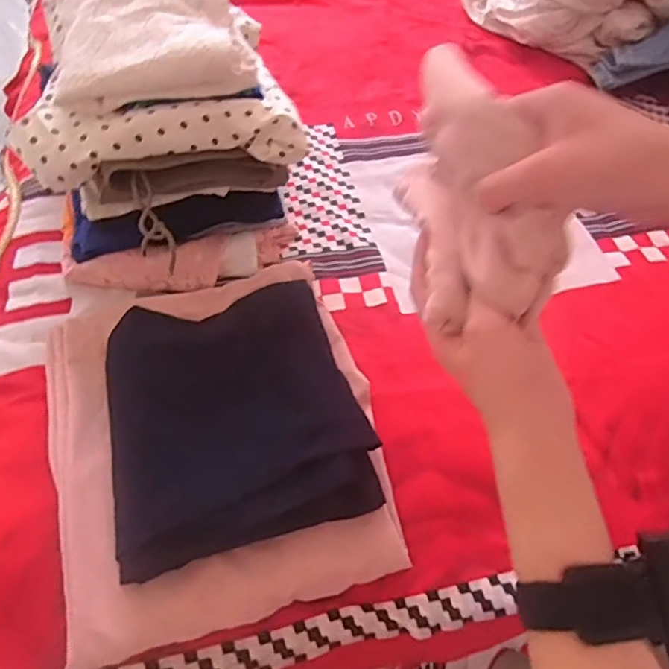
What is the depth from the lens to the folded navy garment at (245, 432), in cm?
53.9
